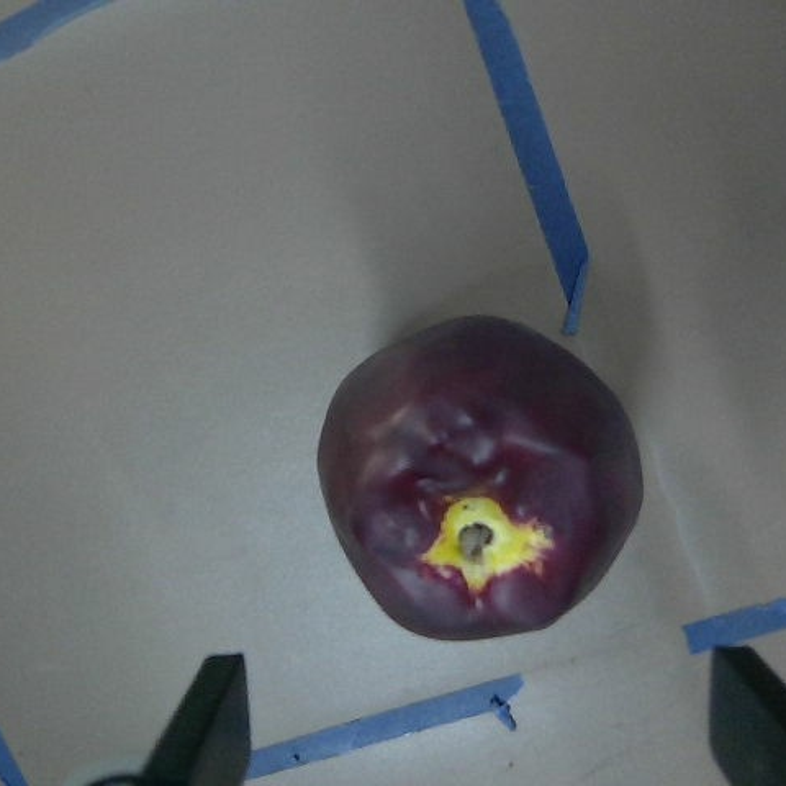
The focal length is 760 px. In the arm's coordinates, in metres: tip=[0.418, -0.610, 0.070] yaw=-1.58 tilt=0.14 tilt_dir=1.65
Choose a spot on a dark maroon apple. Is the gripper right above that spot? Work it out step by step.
Dark maroon apple: pixel (482, 482)
Going straight down, the gripper lands at: (490, 554)
Gap right in the image ≈ 0.003 m
Gap up in the image ≈ 0.041 m
Image right, in the arm's axes = (cos(yaw), sin(yaw)) = (cos(-1.58), sin(-1.58)) = (-0.009, -1.000)
Image up, in the arm's axes = (-sin(yaw), cos(yaw)) = (1.000, -0.009)
Move = gap right * image right + gap up * image up = 0.003 * (-0.009, -1.000) + 0.041 * (1.000, -0.009) = (0.041, -0.003) m
Target = tip + move = (0.418, -0.610) + (0.041, -0.003) = (0.459, -0.613) m
Length of the move = sqrt(0.041^2 + (-0.003)^2) = 0.041 m
Lined up (within 0.02 m)? 0.041 >= 0.02, so no
